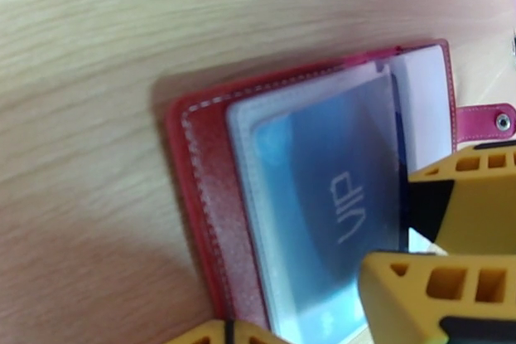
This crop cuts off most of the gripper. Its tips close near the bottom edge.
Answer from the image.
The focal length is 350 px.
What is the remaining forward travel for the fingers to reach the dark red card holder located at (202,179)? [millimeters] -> 9 millimeters.
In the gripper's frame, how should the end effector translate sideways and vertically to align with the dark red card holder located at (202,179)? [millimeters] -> 7 millimeters left and 46 millimeters up.
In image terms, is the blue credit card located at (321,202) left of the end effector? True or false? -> False.
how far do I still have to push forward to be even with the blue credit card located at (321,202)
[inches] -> 0.7 inches.
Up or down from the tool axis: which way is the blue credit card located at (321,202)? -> Up.
